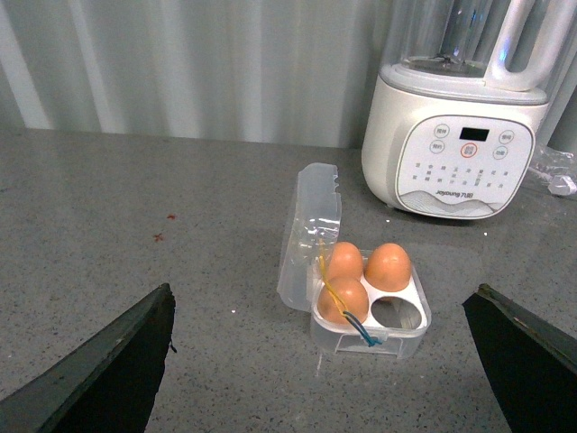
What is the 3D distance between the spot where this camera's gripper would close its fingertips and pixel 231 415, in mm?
195

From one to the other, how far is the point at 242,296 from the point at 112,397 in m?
0.286

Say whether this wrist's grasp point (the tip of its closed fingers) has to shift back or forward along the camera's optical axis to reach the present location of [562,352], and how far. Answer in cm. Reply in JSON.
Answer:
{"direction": "back", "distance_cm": 3.1}

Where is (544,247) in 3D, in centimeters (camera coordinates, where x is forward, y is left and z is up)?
(45.8, -33.0, -3.3)

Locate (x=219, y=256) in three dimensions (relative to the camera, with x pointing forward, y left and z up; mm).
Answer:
(406, 77, -39)

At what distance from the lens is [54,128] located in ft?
2.400

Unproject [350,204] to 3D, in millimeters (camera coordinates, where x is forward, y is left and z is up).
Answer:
(524, -90, 26)

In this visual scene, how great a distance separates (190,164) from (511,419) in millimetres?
605

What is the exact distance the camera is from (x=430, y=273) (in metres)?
0.403

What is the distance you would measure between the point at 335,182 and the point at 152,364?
0.184 metres

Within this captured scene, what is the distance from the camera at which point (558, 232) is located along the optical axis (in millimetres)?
489

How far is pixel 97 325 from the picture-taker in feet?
1.035

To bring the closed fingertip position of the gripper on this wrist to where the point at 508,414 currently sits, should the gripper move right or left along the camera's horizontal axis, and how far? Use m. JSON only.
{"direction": "right", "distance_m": 0.044}

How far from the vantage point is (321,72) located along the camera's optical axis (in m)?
0.636

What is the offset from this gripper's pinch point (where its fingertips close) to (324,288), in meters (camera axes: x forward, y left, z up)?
(0.174, -0.019, -0.029)

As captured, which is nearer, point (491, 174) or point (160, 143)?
point (491, 174)

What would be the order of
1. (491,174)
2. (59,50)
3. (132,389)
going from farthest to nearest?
(59,50), (491,174), (132,389)

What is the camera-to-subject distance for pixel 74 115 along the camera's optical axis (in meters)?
0.708

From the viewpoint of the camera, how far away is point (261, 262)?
0.399m

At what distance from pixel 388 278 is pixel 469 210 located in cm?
20.8

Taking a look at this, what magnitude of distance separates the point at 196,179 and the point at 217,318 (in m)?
0.305

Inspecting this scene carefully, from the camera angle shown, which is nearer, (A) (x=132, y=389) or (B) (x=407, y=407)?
(A) (x=132, y=389)

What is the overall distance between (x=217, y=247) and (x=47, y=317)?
0.580 feet

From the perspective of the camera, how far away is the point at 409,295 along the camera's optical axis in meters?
0.310

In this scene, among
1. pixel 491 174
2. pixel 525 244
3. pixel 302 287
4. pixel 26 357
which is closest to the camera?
pixel 302 287

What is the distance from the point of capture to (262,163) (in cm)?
64.3

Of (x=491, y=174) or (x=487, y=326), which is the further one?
(x=491, y=174)
